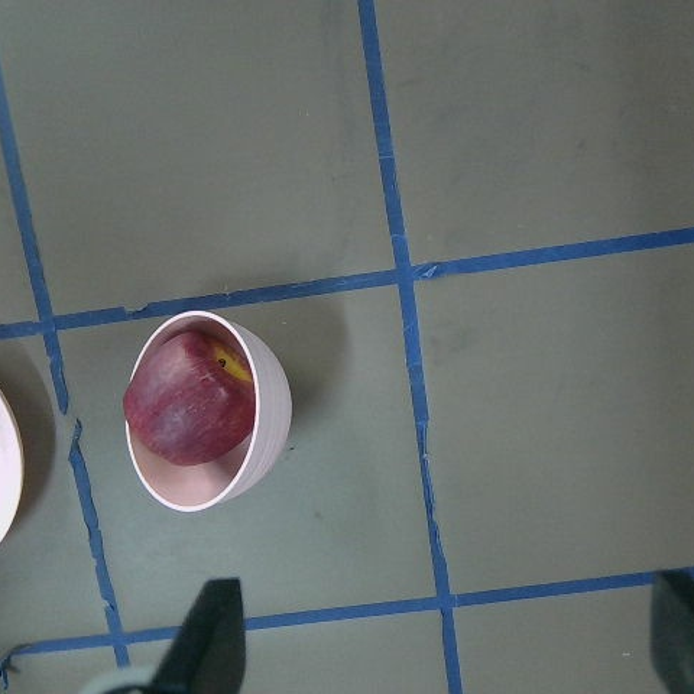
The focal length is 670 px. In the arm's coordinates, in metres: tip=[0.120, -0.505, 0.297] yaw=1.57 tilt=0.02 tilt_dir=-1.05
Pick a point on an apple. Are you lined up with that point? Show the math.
Apple: at (190, 398)
Where the gripper would land: (421, 385)
Gap right in the image ≈ -0.135 m
Gap up in the image ≈ 0.006 m
Image right, in the arm's axes = (cos(yaw), sin(yaw)) = (cos(1.57), sin(1.57)) = (0.001, 1.000)
Image up, in the arm's axes = (-sin(yaw), cos(yaw)) = (-1.000, 0.001)
Move = gap right × image right + gap up × image up = -0.135 × (0.001, 1.000) + 0.006 × (-1.000, 0.001) = (-0.006, -0.135) m
New position = tip + move = (0.120, -0.505) + (-0.006, -0.135) = (0.114, -0.640) m
Length of the move = √((-0.006)² + (-0.135)²) = 0.135 m
Lined up (within 0.02 m)? 0.135 ≥ 0.02, so no
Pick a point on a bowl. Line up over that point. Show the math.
Bowl: at (185, 487)
Where the gripper would land: (421, 385)
Gap right in the image ≈ -0.148 m
Gap up in the image ≈ -0.054 m
Image right, in the arm's axes = (cos(yaw), sin(yaw)) = (cos(1.57), sin(1.57)) = (0.001, 1.000)
Image up, in the arm's axes = (-sin(yaw), cos(yaw)) = (-1.000, 0.001)
Move = gap right × image right + gap up × image up = -0.148 × (0.001, 1.000) + (-0.054) × (-1.000, 0.001) = (0.054, -0.148) m
New position = tip + move = (0.120, -0.505) + (0.054, -0.148) = (0.174, -0.653) m
Length of the move = √(0.054² + (-0.148)²) = 0.158 m
Lined up before moving (within 0.02 m)? 0.158 ≥ 0.02, so no
